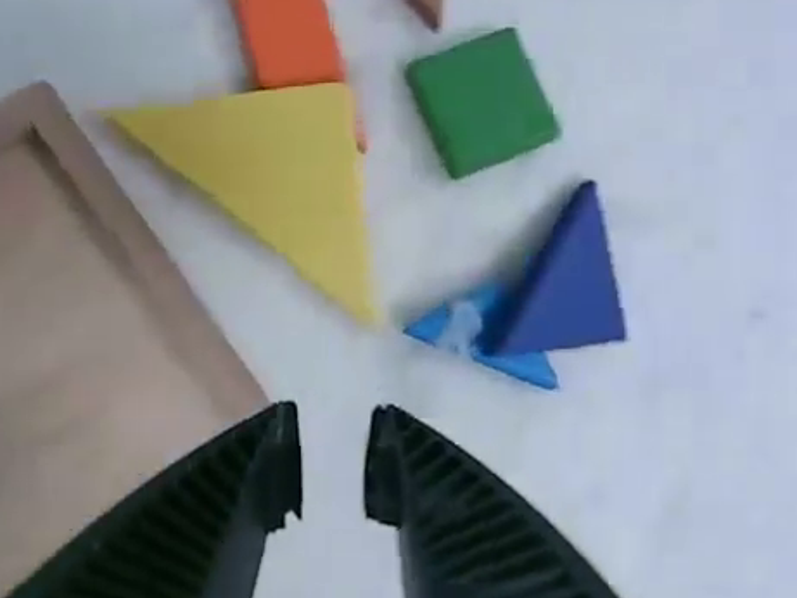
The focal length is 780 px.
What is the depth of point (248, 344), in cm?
21.9
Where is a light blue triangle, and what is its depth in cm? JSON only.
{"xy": [471, 334], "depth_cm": 22.4}
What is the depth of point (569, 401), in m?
0.229
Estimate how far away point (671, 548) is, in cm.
22.9
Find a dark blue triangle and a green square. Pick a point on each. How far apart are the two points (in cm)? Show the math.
Dark blue triangle: pixel (566, 282), depth ~ 21.9 cm
Green square: pixel (483, 101), depth ~ 22.5 cm
Gap in the image plane ~ 5.7 cm
Depth gap = 22.5 - 21.9 = 0.6 cm
Distance = sqrt(gap in the image plane**2 + depth gap**2) = sqrt(5.7**2 + 0.6**2) = 5.7 cm
